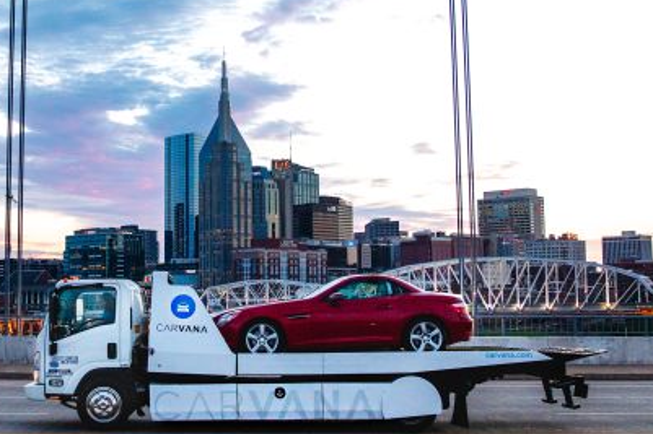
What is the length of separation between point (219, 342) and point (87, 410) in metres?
2.49

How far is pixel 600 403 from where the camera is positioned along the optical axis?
18650 mm

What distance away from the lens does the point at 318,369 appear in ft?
44.8

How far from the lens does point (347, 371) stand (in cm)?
1370

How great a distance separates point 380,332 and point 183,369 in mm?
3143

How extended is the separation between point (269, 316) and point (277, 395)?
127 cm

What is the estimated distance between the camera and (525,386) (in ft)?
75.6

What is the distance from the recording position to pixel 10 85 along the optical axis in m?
28.8

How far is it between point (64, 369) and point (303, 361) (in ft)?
12.4

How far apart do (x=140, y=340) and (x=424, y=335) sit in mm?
4508

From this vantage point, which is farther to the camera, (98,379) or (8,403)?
(8,403)

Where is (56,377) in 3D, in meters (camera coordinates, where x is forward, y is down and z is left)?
(13.87, 2.53, 4.24)

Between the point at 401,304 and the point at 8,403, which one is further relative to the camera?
the point at 8,403

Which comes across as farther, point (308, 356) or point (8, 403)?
point (8, 403)

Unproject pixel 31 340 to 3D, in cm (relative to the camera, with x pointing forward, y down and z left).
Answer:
(2553, 359, 853)

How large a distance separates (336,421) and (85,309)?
4.72 m

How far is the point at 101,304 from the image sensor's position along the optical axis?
13.9 m

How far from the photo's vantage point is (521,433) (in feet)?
47.4

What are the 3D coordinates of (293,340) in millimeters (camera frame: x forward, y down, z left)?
(14165, 1949, 525)

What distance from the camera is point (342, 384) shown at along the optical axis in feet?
45.1

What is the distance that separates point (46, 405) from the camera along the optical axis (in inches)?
669
